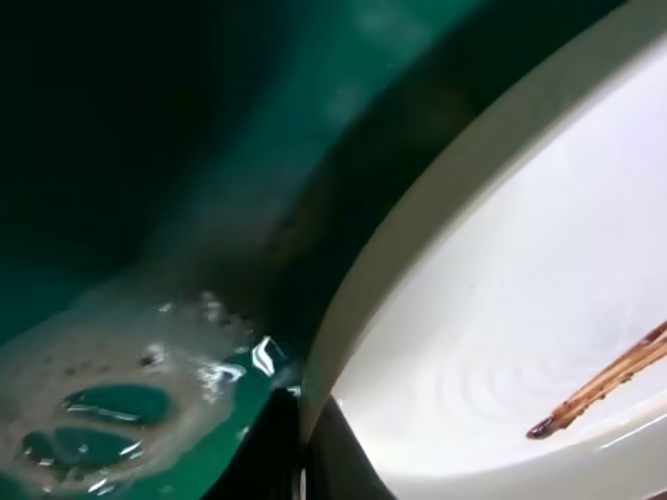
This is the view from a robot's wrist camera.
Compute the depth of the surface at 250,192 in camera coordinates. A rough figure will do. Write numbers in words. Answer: eight centimetres
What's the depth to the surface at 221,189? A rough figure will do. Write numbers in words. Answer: eight centimetres
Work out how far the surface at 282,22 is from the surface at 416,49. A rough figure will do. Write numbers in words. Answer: two centimetres
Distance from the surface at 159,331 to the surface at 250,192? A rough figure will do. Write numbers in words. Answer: four centimetres
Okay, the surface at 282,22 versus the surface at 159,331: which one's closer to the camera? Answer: the surface at 282,22
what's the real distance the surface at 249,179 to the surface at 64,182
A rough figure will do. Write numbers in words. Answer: three centimetres
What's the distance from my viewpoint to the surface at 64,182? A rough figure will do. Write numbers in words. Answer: seven centimetres
